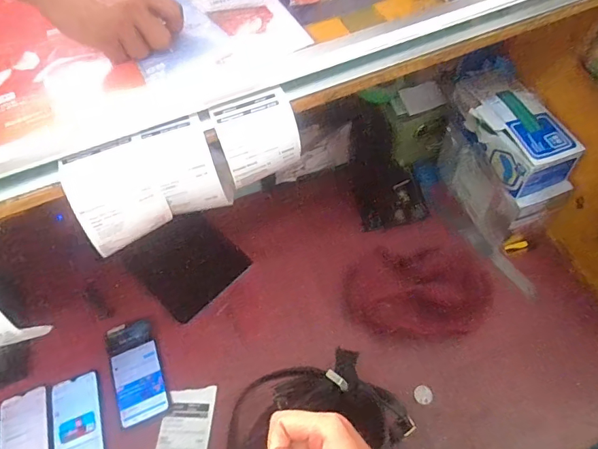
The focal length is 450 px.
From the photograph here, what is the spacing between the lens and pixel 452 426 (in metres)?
0.682

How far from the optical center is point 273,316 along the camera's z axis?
2.661ft

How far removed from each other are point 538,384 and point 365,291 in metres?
0.310

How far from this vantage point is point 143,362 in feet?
2.492

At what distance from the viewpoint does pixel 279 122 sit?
44.9 cm

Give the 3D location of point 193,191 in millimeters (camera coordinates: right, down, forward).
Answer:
(-105, -34, 454)

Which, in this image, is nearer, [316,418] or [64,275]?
[316,418]

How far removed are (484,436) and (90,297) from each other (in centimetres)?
67.1

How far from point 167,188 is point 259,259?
1.350 feet

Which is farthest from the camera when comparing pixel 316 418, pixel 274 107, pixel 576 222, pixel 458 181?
pixel 458 181

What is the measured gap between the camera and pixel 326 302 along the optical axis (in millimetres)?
791

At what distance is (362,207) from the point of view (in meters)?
0.840

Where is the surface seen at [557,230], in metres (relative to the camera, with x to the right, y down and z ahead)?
(0.449, 0.010, 0.750)

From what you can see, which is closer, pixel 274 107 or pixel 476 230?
pixel 274 107

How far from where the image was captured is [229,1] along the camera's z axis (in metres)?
0.548

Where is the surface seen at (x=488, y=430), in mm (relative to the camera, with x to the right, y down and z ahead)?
(289, 312, 677)

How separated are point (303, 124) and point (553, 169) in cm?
45.9

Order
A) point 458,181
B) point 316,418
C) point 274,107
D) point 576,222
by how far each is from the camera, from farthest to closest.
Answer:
point 458,181 → point 576,222 → point 274,107 → point 316,418

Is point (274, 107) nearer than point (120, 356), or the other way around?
point (274, 107)

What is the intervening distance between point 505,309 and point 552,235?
154 mm

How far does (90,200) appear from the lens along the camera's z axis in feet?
1.403

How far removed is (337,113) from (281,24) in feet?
1.146

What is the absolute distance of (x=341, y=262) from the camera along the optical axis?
2.635 feet
